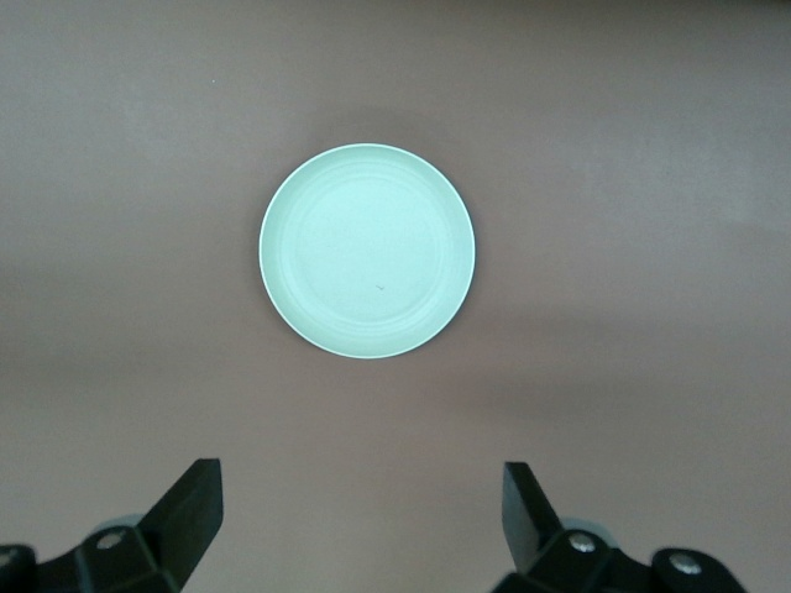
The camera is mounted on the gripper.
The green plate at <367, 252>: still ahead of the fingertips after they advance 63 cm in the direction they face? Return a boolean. false
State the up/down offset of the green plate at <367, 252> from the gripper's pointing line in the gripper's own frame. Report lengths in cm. up by 6.8 cm
